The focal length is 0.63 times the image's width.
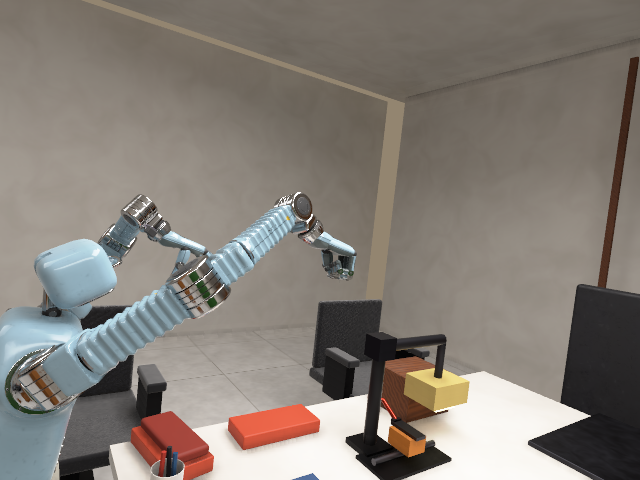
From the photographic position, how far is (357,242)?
19.076ft

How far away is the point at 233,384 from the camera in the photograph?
11.358 feet

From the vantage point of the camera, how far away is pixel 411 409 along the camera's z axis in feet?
5.06

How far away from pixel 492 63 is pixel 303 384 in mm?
3634

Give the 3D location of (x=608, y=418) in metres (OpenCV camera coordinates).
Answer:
(1.205, 0.746, 1.722)

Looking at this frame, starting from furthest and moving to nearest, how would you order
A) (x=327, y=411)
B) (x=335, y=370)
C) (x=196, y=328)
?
1. (x=196, y=328)
2. (x=335, y=370)
3. (x=327, y=411)

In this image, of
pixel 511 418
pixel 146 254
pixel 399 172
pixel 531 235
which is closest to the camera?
pixel 511 418

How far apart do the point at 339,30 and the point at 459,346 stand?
3.52 meters

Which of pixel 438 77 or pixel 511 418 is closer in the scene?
pixel 511 418

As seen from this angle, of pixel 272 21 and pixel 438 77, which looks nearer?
pixel 272 21

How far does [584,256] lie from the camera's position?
361.8 cm

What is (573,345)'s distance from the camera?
6.852 feet

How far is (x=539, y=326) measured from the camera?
3.91 m

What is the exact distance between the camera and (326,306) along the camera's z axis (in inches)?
101.61

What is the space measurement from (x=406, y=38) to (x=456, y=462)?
3616 mm

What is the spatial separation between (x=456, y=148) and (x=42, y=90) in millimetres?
4229

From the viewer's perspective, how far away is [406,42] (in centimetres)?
390.3

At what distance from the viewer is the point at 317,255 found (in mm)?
5463

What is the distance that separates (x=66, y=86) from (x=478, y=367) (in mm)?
4911

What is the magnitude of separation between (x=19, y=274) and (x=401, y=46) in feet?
13.55

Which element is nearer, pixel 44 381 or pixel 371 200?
pixel 44 381

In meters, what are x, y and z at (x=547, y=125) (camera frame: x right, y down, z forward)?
(2.181, -1.098, 3.953)

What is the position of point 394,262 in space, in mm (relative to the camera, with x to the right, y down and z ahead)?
(1004, 303, 5558)
